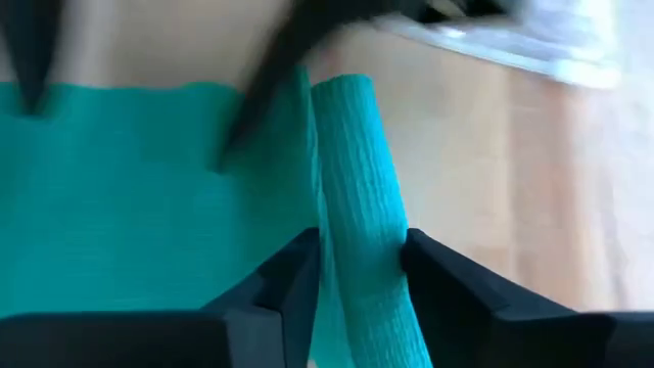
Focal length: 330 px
Tell me how far it is between pixel (227, 123) and pixel (14, 251).
(A) 0.05 m
(B) 0.09 m
Answer: B
Can you estimate how far pixel (347, 110) is from pixel (394, 99)?
(A) 0.06 m
(B) 0.02 m
(C) 0.04 m
Answer: C
For this image, determine the depth of pixel (424, 285).
(A) 0.02 m
(B) 0.04 m
(C) 0.09 m
(D) 0.01 m
Answer: C
What's the range from the camera to pixel (227, 123)?
(A) 0.14 m
(B) 0.09 m
Answer: A
Camera-to-pixel (14, 251) range?
(A) 0.05 m
(B) 0.12 m
Answer: B
does pixel (394, 99) sit closer to the lens than pixel (347, 110) does
(A) No
(B) Yes
Answer: A
